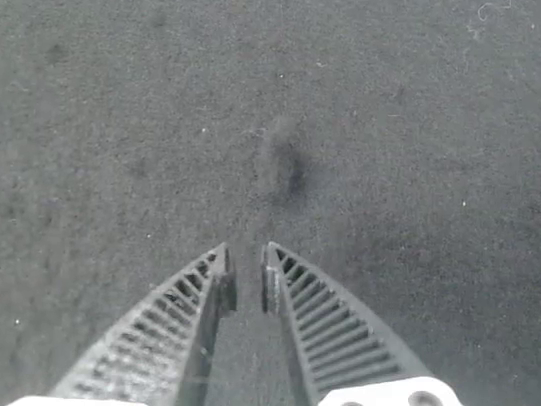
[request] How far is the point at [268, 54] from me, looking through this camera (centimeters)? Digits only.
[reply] 23.1
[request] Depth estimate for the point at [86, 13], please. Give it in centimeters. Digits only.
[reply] 25.0
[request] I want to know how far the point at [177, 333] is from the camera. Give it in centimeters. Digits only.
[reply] 9.5
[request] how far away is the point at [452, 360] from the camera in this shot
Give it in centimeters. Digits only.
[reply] 17.4
